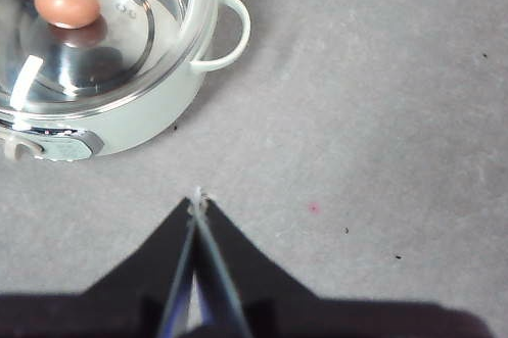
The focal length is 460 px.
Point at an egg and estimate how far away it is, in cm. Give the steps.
Position in the image: (74, 8)
Endpoints: (40, 16), (99, 2)
Apparent size = sqrt((99 - 40)^2 + (16 - 2)^2) = 61 px
Actual size ≈ 5.4 cm
Distance from the camera = focal length * actual size / apparent size = 460 * 5.4 / 61 = 40.7 cm
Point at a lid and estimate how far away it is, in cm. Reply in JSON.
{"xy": [16, 64], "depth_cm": 44.0}
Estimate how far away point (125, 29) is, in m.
0.467
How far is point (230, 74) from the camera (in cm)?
48.7
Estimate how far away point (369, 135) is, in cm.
47.4
